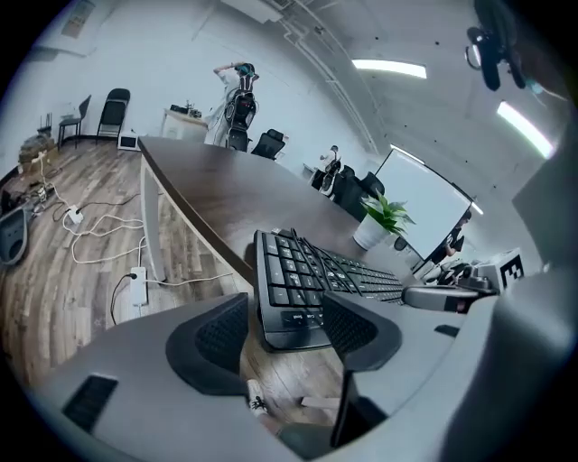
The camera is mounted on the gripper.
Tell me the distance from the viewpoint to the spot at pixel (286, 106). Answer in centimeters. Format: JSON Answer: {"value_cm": 245.5}
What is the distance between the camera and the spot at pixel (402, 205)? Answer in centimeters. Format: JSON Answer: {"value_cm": 37.0}
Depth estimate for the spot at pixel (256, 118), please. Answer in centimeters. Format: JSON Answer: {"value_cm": 237.6}
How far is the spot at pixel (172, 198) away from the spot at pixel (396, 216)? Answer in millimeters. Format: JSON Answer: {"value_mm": 547}
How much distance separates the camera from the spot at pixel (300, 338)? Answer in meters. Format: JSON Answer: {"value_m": 0.087}
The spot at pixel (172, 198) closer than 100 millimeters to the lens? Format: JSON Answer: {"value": false}
